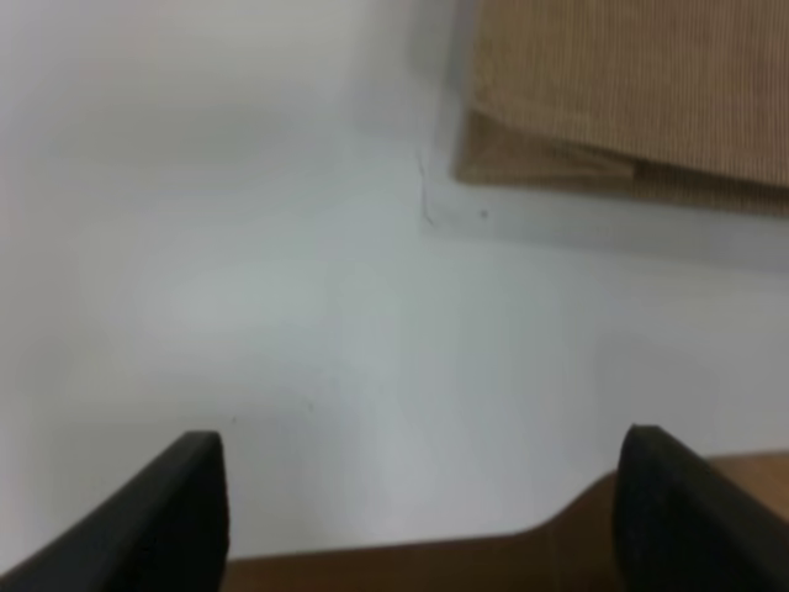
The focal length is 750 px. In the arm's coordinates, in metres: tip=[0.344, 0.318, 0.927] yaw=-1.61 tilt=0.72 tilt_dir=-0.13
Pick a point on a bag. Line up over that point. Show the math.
Bag: at (617, 100)
Spot straight below the gripper: (369, 520)
Gap right in the picture: about 0.101 m
Gap up in the picture: about 0.170 m
Picture right, in the arm's axes = (cos(yaw), sin(yaw)) = (cos(-1.61), sin(-1.61)) = (-0.039, -0.999)
Picture up, in the arm's axes = (-sin(yaw), cos(yaw)) = (0.999, -0.039)
Move = gap right * picture right + gap up * picture up = 0.101 * (-0.039, -0.999) + 0.170 * (0.999, -0.039) = (0.166, -0.108) m
New position = tip + move = (0.344, 0.318) + (0.166, -0.108) = (0.510, 0.210) m
Distance to move = sqrt(0.166^2 + (-0.108)^2) = 0.198 m
Lined up before the move (within 0.02 m)? 0.198 >= 0.02, so no
